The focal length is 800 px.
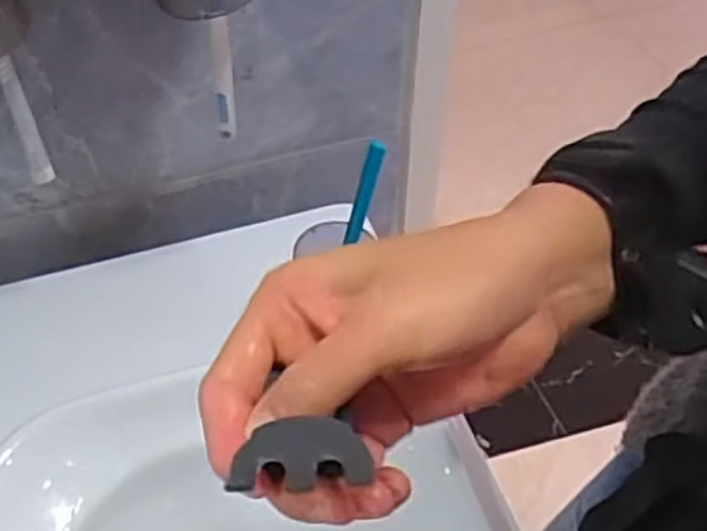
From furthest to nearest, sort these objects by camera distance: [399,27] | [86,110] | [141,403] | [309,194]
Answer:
[309,194] → [399,27] → [86,110] → [141,403]

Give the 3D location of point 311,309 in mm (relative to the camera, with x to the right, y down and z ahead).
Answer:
(-14, 14, 267)

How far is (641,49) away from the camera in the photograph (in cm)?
233.3

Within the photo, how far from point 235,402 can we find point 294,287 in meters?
0.04

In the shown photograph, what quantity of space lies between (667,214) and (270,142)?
505 millimetres

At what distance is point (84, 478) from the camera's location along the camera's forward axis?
585 mm

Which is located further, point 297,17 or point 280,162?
point 280,162

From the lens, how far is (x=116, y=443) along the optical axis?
596 millimetres

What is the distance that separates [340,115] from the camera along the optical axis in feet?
2.54

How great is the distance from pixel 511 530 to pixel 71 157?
1.519ft

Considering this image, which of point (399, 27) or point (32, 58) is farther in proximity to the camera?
point (399, 27)

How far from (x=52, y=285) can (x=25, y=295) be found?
2.5 cm

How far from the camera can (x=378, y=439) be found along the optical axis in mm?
290

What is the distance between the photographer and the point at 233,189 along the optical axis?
2.614ft

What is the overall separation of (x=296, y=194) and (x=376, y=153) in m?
0.25

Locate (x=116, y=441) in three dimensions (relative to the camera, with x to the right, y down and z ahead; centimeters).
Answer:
(-17.8, 13.2, 59.6)

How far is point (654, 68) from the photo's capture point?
2.37 m

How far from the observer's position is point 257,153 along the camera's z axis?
0.77 m

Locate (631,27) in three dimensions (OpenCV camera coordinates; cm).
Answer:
(76.4, -66.9, 232.2)

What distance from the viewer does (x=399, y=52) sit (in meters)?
0.76

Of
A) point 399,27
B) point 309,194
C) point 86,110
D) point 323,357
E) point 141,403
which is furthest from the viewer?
point 309,194

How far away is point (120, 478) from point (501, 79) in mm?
1718
